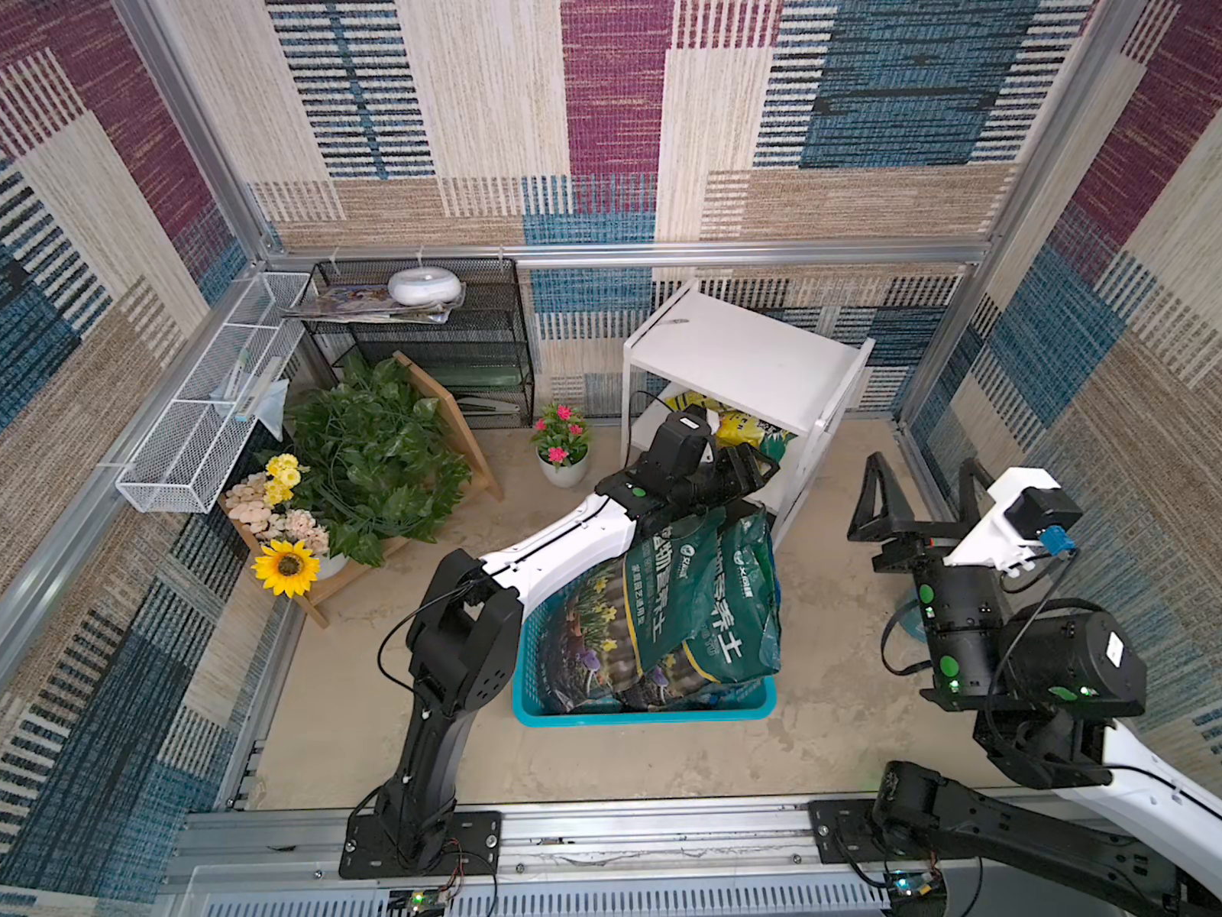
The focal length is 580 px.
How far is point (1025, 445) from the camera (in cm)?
92.2
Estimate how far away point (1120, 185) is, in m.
0.739
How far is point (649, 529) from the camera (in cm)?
66.2
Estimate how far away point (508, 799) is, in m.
0.786
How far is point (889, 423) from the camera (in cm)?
123.9
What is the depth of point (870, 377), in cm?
120.0
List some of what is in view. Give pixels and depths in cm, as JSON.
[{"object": "white round device", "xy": [413, 284], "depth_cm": 88.5}, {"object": "green leafy plant", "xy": [374, 458], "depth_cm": 86.2}, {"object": "teal round canister", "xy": [908, 610], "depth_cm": 52.8}, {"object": "wooden plant stand", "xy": [480, 473], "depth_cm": 102.5}, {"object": "black wire shelf", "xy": [451, 318], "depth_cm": 85.1}, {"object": "magazine on black shelf", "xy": [367, 304], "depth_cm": 90.6}]
